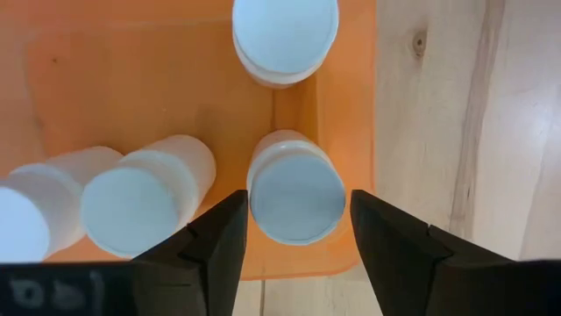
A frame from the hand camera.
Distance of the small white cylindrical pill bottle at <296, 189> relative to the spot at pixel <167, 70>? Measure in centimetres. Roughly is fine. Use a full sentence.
The distance of the spot at pixel <167, 70> from the small white cylindrical pill bottle at <296, 189> is about 11 cm.
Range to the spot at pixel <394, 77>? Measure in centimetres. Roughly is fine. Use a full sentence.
The z-distance from the camera to the spot at pixel <394, 77> is 17 cm.
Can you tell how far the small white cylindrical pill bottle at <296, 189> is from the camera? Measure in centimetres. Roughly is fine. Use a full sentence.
The z-distance from the camera to the small white cylindrical pill bottle at <296, 189> is 10 cm.
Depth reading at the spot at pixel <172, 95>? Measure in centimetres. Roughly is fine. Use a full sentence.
The spot at pixel <172, 95> lies at roughly 17 cm from the camera.
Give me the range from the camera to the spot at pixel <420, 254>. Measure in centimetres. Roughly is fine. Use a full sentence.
The spot at pixel <420, 254> lies at roughly 6 cm from the camera.
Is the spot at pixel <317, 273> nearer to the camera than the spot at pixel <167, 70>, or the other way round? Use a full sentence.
In the depth comparison of the spot at pixel <167, 70> and the spot at pixel <317, 273>, the closer one is the spot at pixel <167, 70>.
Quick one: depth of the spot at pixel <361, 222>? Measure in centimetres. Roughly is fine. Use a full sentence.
The spot at pixel <361, 222> has a depth from the camera of 9 cm.
